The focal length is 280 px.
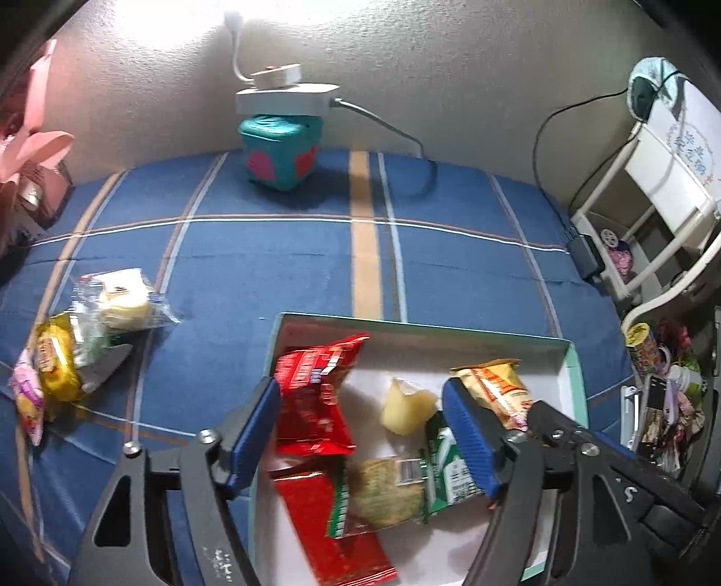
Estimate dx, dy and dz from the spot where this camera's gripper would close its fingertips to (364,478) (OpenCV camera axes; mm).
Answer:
(4, 75, 26)

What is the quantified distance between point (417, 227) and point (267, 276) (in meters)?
0.176

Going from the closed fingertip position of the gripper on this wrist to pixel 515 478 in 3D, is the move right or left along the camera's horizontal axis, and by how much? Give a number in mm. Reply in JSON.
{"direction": "right", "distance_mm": 45}

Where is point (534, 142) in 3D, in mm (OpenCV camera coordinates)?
(307, -293, 349)

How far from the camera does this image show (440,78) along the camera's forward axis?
27.5 centimetres

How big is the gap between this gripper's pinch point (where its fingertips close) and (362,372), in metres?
0.090

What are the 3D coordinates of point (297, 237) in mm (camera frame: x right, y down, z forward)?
(-64, -75, 277)

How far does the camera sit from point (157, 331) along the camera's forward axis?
20.8cm

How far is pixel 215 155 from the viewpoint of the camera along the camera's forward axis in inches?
13.26

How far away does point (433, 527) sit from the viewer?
16.5 centimetres

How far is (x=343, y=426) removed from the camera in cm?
15.3

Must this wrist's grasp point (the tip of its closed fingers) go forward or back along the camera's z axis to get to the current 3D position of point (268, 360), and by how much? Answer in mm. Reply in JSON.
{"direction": "forward", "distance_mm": 52}

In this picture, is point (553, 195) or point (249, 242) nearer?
point (249, 242)

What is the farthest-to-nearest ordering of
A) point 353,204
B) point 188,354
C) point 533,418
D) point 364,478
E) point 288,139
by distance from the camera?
point 353,204, point 288,139, point 188,354, point 364,478, point 533,418

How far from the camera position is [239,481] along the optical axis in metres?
0.066

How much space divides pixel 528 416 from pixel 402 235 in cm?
22.4

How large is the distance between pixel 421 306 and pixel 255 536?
9.46 inches

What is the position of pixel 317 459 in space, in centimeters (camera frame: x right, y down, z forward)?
(-2.9, 10.4, 17.2)

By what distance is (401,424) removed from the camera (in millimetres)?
182

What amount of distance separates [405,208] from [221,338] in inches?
9.98

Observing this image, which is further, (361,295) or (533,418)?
(361,295)

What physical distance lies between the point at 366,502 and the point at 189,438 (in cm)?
14.4

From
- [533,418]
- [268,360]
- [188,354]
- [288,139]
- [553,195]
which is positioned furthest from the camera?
[553,195]

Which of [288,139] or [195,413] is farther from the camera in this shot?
[288,139]

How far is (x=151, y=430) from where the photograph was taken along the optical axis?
0.168 metres

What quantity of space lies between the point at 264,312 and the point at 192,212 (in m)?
0.173

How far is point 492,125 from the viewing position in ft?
1.097
